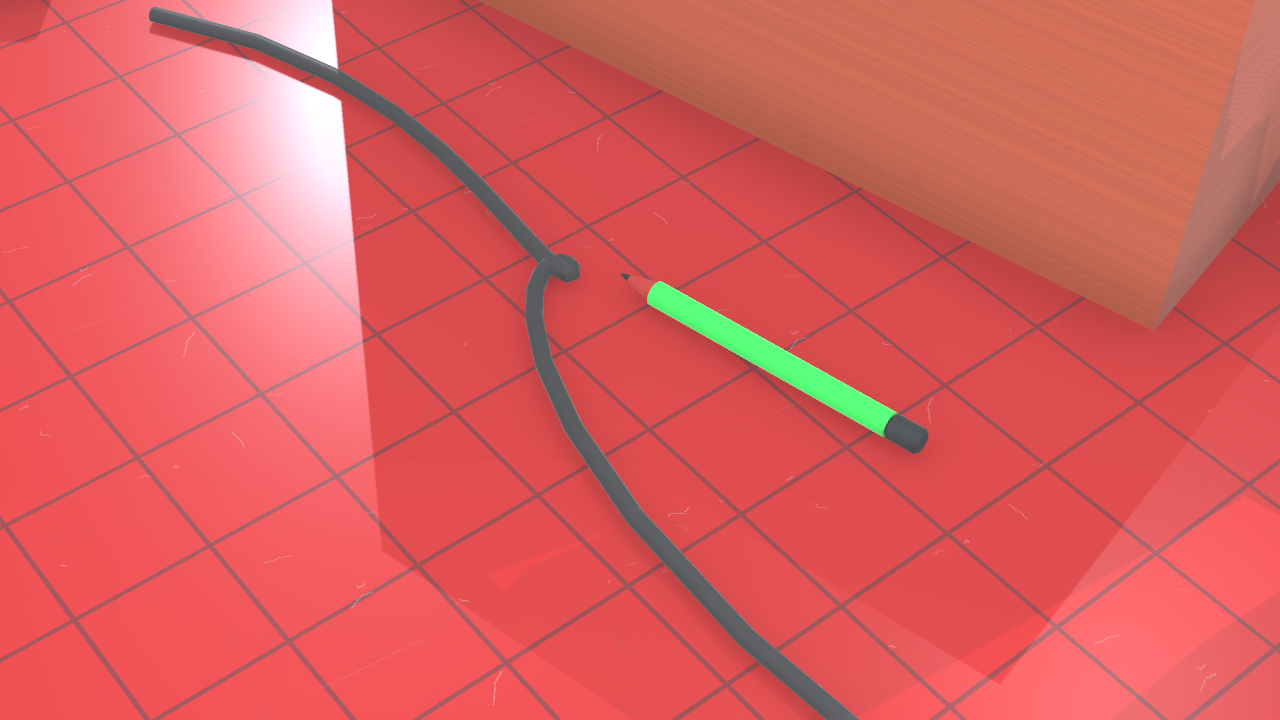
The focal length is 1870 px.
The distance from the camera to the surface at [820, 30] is 66.8 cm.
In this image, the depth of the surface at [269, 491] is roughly 59.0 cm.
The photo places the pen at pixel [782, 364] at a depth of 62.4 cm.
